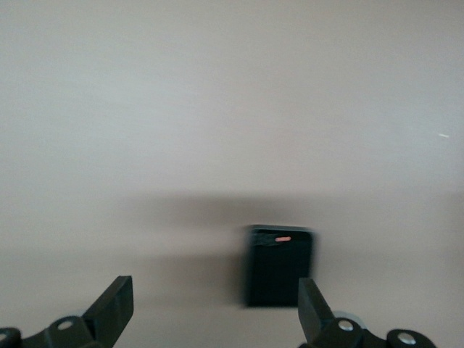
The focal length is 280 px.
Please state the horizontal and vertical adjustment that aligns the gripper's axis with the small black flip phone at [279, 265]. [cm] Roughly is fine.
right 5 cm; down 3 cm
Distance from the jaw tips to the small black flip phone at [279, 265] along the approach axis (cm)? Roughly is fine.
approx. 10 cm
